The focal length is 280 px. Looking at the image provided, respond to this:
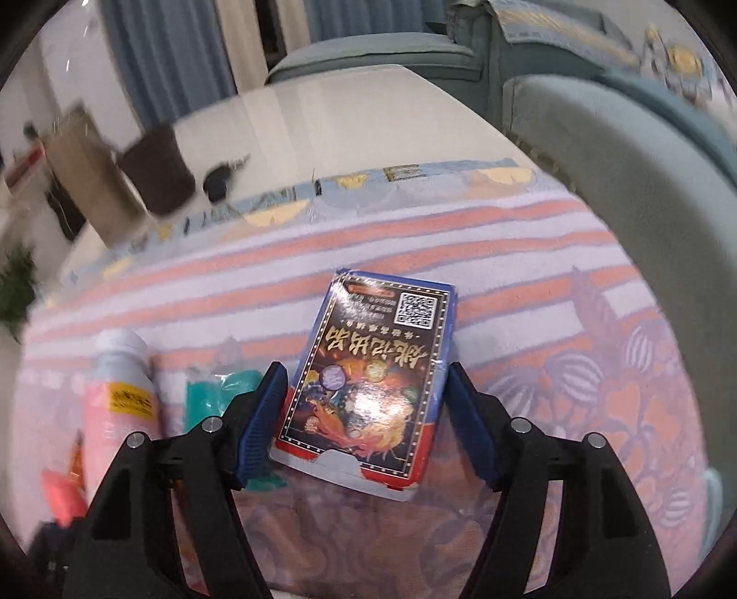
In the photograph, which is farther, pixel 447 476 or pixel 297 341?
pixel 297 341

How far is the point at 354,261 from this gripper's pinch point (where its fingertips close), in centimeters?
6.7

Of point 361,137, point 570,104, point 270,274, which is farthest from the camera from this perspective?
point 570,104

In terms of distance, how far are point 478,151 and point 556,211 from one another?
0.359ft

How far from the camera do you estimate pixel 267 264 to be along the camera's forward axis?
171 mm

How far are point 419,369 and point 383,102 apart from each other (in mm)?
405

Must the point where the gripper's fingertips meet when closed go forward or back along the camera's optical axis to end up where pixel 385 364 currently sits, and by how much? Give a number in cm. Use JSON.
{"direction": "back", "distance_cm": 2.1}

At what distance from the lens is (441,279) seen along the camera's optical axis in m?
0.146

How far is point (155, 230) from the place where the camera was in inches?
9.20

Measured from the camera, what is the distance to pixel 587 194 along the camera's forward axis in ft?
1.468

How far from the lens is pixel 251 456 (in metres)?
0.070

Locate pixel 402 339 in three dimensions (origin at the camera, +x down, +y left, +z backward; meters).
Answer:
(0.016, -0.014, -0.113)

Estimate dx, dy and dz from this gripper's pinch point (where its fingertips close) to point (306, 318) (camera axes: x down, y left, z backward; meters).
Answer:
(-0.027, 0.033, -0.016)

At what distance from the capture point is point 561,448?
6.2 cm

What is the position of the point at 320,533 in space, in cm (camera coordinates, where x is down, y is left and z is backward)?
(9.6, 1.9, -8.6)

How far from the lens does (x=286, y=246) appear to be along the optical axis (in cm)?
17.9

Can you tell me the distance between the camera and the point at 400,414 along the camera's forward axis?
0.320 feet

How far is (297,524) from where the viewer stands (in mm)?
89

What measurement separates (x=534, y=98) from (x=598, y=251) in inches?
25.77

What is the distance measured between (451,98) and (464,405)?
454 millimetres

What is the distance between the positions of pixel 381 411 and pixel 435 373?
0.97 inches

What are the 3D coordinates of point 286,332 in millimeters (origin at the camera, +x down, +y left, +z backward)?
(17, 41, -141)

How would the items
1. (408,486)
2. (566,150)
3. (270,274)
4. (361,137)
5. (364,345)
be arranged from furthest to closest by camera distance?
1. (566,150)
2. (361,137)
3. (270,274)
4. (364,345)
5. (408,486)

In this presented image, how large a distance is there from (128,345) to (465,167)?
27.6 cm

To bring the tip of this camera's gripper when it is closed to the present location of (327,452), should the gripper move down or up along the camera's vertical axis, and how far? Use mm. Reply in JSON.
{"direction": "down", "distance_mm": 20}

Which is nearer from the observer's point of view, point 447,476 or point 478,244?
point 447,476

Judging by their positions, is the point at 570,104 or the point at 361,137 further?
the point at 570,104
